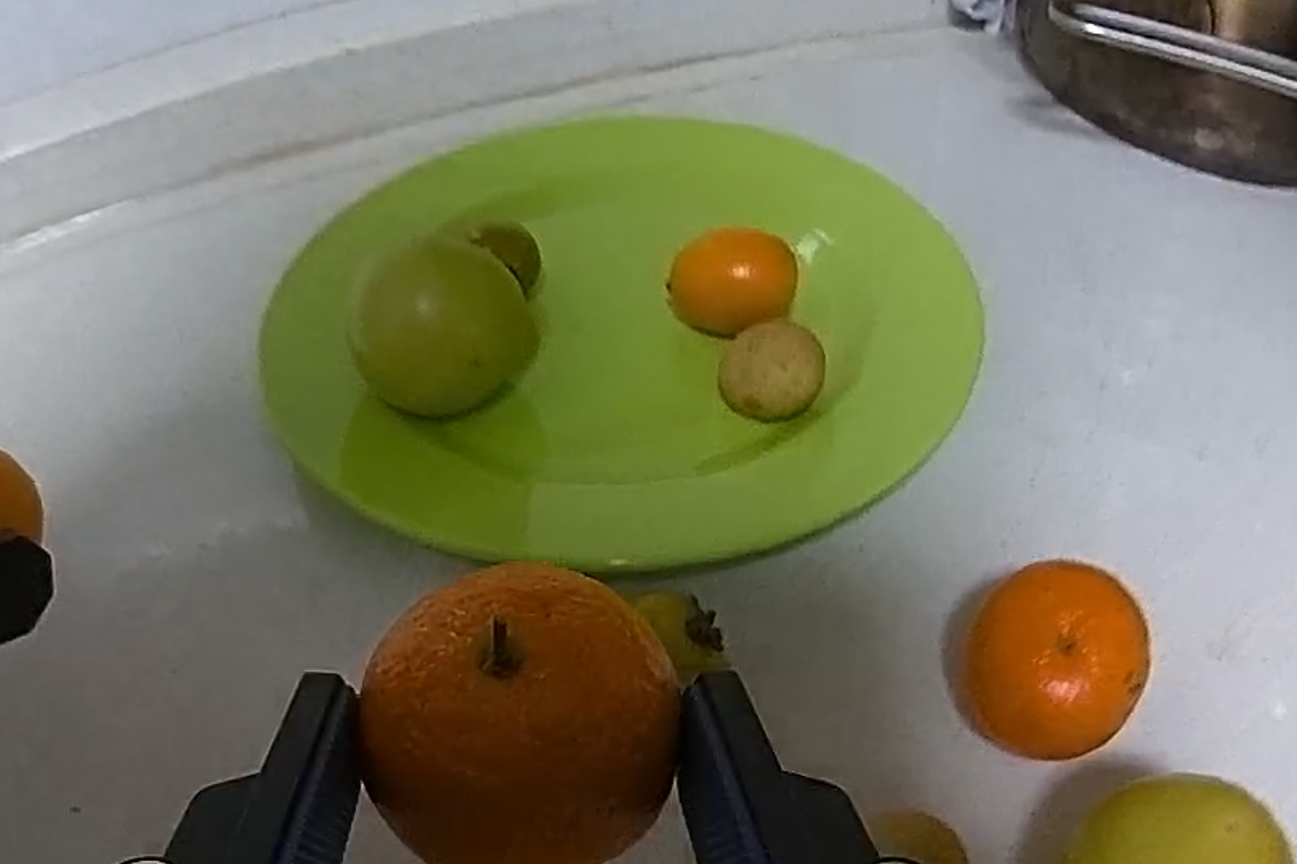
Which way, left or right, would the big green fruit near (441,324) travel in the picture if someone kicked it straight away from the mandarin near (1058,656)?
Left
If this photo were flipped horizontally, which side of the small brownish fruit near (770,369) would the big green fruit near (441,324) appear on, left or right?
Right
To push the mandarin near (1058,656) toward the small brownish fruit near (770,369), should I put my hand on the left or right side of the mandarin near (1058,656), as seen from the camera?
Right
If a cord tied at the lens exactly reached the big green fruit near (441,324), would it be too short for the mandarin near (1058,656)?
No
